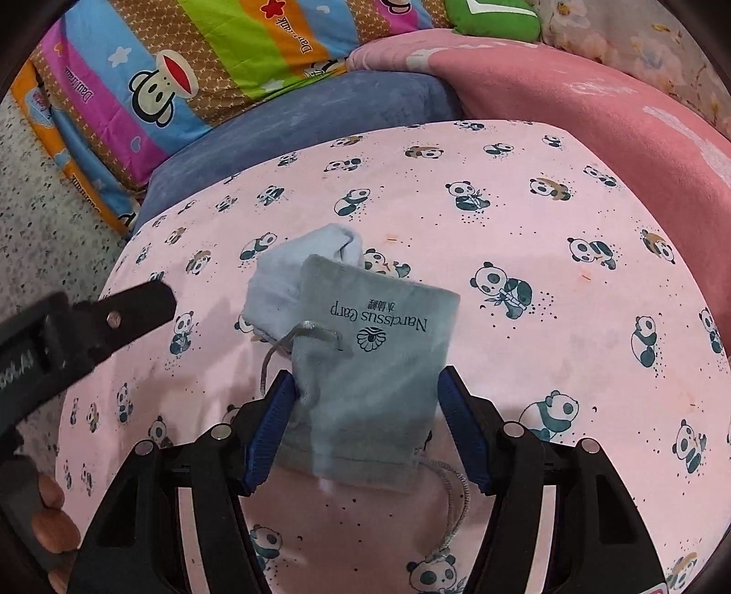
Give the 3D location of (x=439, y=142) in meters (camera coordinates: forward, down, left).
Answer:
(0.231, -0.157, -0.069)

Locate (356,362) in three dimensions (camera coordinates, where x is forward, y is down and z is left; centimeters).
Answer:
(11.6, 2.2, 0.5)

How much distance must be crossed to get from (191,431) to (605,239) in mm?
284

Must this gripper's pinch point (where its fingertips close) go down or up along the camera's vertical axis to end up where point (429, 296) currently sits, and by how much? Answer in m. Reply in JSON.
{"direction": "up", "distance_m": 0.041}

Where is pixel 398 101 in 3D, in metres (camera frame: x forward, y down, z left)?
(0.435, -0.393, -0.060)

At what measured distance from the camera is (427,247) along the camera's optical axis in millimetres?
161

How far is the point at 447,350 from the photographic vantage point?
0.125m

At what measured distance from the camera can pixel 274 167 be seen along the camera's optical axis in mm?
281

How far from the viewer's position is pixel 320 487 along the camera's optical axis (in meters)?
0.104

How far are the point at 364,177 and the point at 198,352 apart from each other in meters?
0.184

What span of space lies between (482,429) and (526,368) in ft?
0.173

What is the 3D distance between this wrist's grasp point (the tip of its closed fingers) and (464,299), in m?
0.063

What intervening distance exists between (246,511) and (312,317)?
102mm

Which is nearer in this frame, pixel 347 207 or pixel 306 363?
pixel 306 363

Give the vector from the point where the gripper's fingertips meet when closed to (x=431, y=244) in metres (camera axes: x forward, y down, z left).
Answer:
(0.032, -0.074, -0.037)

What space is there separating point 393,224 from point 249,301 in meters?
0.102

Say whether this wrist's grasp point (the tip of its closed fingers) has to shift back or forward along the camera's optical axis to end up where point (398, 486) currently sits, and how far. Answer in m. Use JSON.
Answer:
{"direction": "back", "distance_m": 0.032}

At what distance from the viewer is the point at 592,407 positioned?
91mm

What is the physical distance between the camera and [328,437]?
0.109m

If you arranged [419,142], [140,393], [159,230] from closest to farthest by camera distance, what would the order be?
1. [140,393]
2. [419,142]
3. [159,230]

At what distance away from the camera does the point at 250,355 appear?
149 mm

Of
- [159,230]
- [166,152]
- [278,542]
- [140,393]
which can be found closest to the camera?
[278,542]

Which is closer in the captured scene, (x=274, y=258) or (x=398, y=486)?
(x=398, y=486)

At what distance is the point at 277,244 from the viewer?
19.6cm

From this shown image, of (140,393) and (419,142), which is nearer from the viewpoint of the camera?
(140,393)

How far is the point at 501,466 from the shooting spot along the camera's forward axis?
0.205 ft

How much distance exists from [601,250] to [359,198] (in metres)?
0.174
